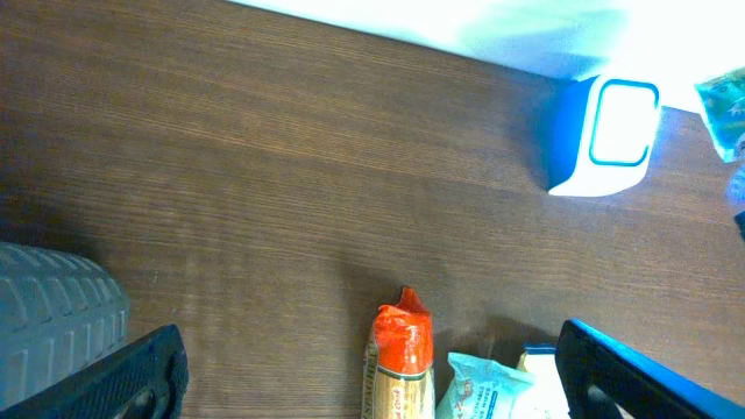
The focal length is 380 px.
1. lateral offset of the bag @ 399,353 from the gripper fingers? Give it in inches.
right: 1
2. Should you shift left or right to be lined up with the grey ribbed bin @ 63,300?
left
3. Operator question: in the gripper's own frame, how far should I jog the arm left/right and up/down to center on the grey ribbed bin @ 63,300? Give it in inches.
left: 8 / down: 3
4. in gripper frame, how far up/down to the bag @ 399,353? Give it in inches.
down: 7
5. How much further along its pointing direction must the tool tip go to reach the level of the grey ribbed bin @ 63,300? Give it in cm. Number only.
11
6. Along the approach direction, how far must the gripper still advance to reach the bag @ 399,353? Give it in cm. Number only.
17
